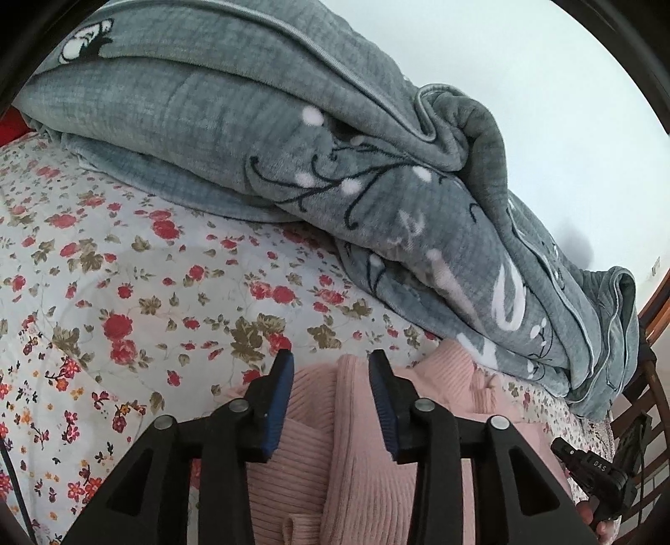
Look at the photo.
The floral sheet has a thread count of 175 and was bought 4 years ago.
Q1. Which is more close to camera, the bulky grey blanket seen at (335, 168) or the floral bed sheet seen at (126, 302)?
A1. floral bed sheet

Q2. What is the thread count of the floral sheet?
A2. The floral sheet has a thread count of 175.

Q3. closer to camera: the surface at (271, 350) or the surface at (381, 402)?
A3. surface at (381, 402)

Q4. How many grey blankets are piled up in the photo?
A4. One blanket

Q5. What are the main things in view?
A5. Grey blanket, floral sheet, pink ribbed garment, black gripper, white wall

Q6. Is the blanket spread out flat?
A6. No, it is bunched up in a thick pile.

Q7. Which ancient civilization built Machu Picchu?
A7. The Inca

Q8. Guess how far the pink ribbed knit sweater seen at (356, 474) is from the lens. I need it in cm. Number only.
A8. 9.2

